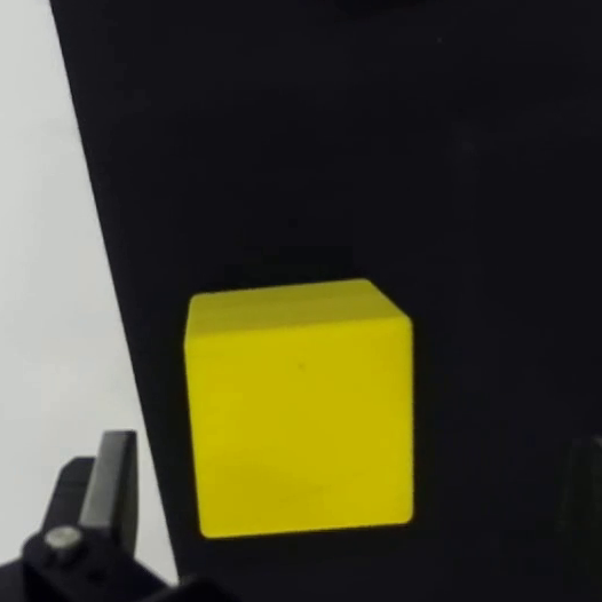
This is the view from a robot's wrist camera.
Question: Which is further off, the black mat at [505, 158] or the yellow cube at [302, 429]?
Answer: the black mat

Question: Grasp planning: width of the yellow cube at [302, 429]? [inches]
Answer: 2.0 inches

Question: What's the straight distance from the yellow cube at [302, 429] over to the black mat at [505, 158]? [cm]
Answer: 9.7 centimeters

